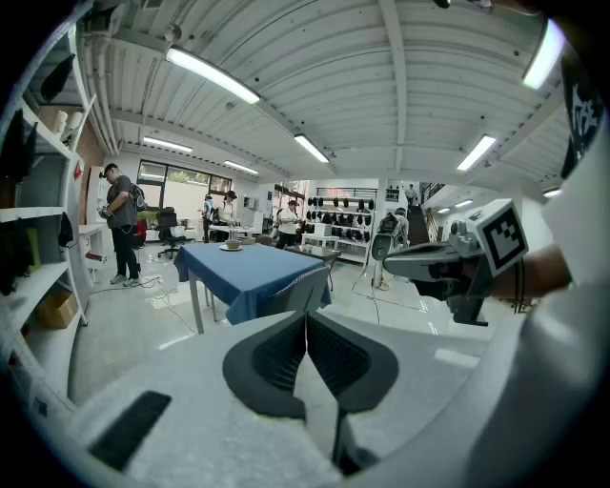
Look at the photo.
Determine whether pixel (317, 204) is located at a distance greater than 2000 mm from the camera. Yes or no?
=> yes
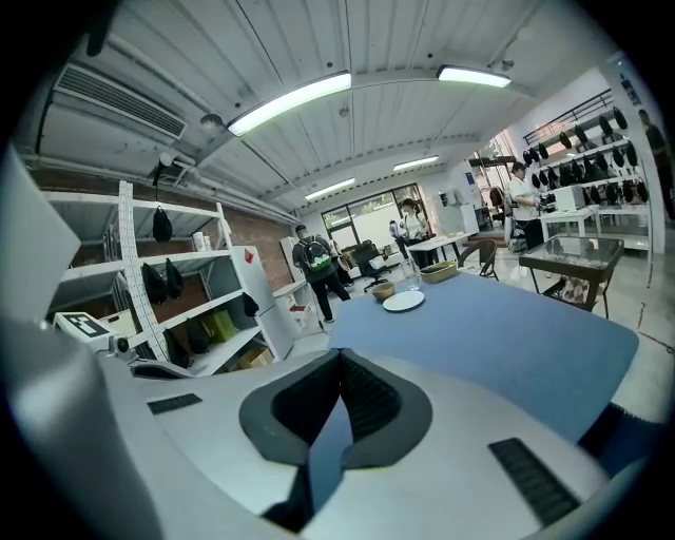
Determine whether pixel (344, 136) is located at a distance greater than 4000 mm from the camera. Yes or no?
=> no
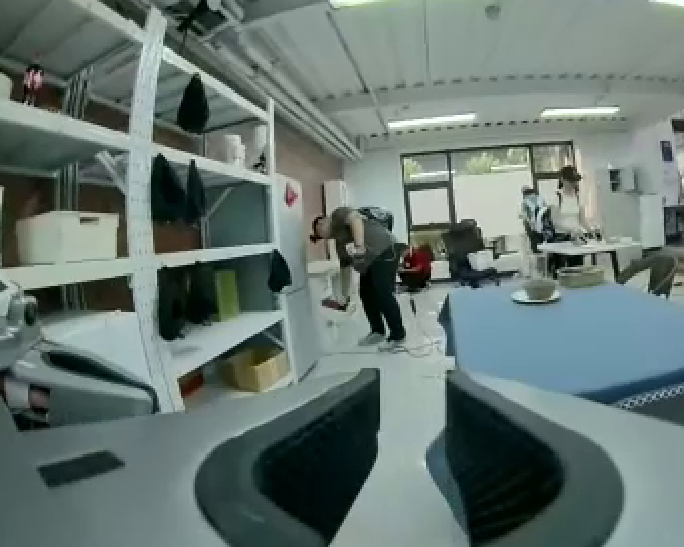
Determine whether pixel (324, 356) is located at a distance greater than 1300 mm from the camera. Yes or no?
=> yes
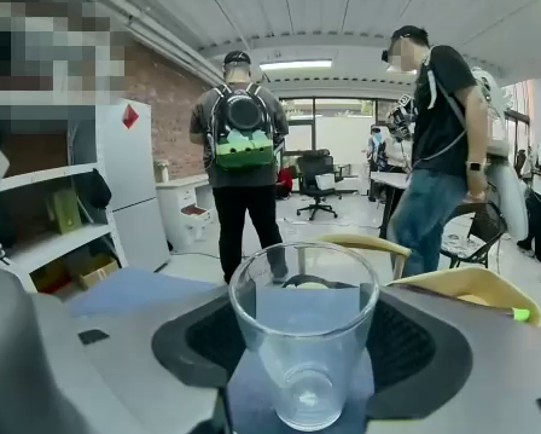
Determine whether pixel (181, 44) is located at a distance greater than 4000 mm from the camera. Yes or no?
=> no
